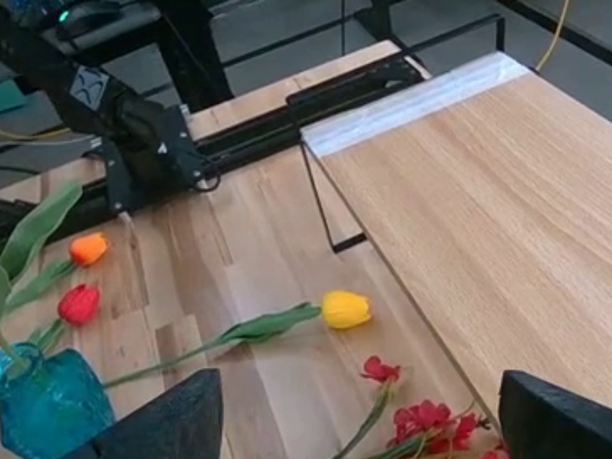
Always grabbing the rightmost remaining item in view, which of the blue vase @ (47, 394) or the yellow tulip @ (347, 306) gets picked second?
the blue vase

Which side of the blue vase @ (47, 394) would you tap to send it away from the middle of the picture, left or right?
right

